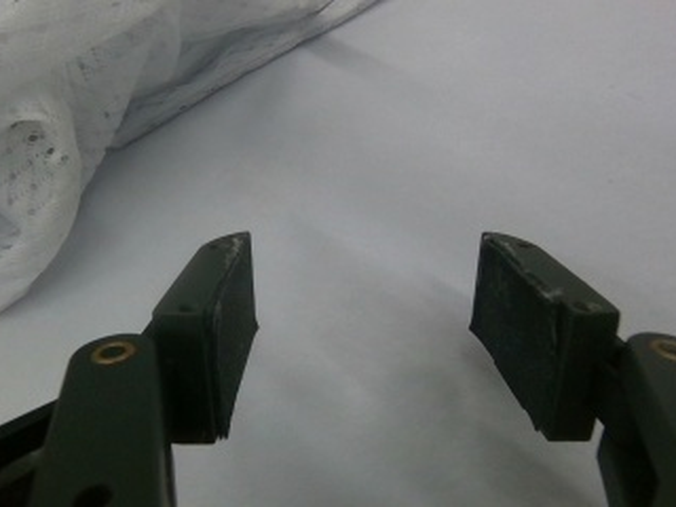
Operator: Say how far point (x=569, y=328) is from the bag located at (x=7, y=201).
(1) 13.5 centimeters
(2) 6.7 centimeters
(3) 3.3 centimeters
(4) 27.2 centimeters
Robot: (1)
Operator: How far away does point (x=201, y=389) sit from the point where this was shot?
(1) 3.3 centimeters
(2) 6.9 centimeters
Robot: (2)
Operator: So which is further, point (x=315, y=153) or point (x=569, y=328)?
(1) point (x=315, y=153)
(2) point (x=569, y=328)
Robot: (1)
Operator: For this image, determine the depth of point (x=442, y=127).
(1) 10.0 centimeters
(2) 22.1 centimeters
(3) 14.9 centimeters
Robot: (3)
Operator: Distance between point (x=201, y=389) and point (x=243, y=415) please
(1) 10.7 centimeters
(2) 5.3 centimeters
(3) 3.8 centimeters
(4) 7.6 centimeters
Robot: (2)
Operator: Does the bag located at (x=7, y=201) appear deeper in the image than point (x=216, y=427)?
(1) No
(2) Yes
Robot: (2)
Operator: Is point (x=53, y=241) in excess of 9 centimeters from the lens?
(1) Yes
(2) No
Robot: (1)
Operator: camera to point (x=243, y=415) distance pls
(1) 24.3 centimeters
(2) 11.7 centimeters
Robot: (2)
